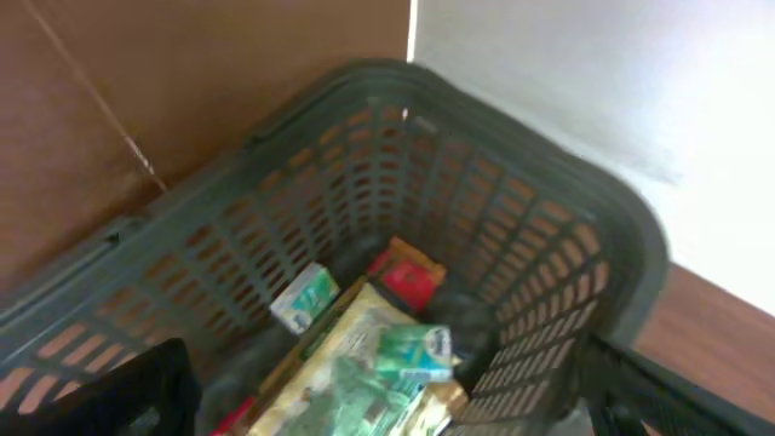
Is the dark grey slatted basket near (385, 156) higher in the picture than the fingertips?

Yes.

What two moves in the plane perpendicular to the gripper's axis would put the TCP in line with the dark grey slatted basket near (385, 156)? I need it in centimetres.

The gripper should go 0.3 cm left and 5.5 cm down.

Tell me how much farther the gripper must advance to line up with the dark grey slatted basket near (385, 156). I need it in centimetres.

33.9 cm along the approach axis.

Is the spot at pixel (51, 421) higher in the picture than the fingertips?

No.

